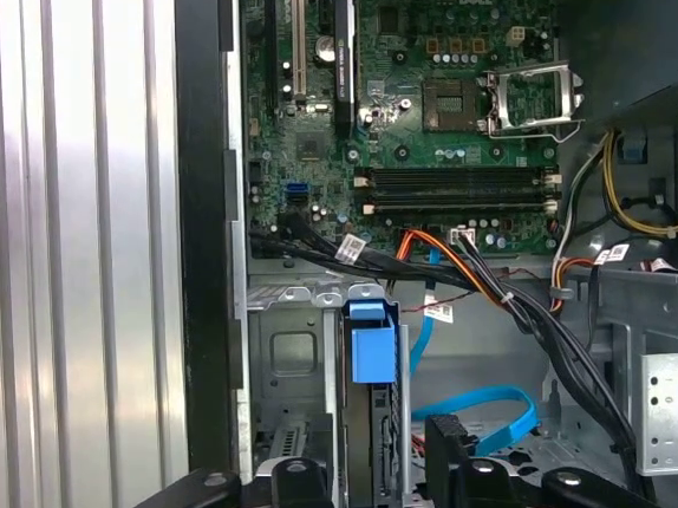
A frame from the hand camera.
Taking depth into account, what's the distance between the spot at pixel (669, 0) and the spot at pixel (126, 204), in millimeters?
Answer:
Around 389 mm
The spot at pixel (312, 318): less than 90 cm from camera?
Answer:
Yep
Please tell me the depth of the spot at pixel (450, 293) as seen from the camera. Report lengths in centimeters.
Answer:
Around 33 cm
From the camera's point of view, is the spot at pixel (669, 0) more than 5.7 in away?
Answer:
Yep
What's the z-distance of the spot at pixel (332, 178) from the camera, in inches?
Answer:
Around 14 in
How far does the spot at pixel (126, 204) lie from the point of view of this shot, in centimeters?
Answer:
Around 38 cm
